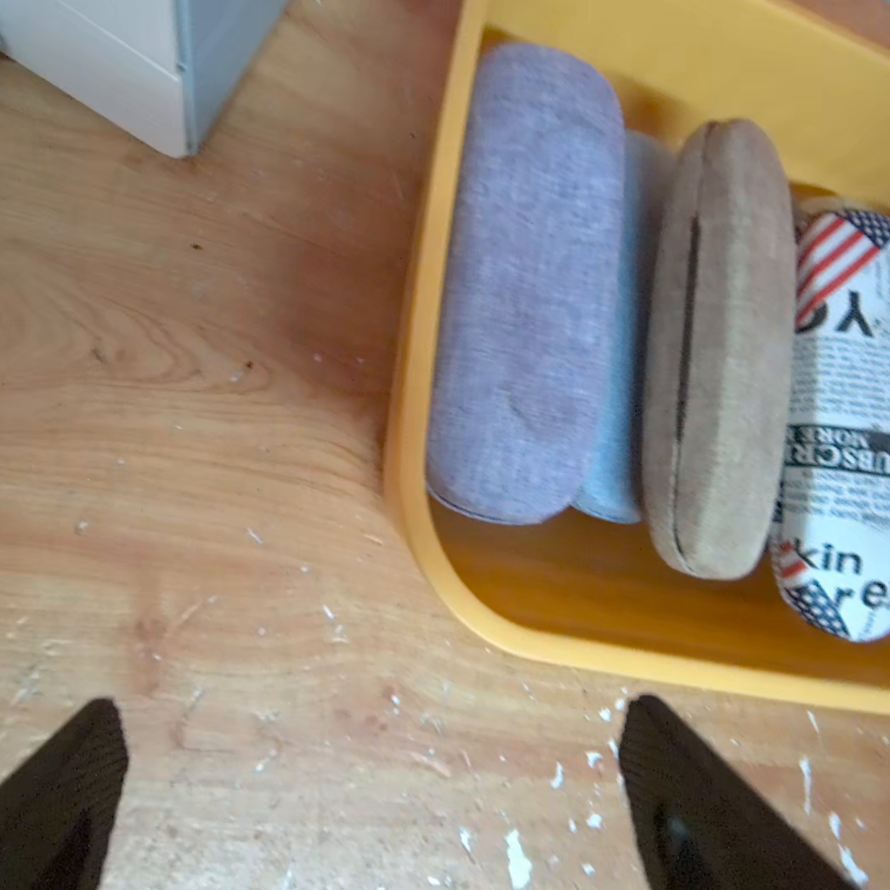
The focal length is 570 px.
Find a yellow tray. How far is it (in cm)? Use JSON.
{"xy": [820, 82], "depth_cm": 25.0}
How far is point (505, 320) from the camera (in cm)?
18.3
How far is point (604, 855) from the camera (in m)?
0.238
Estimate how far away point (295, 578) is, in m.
0.221
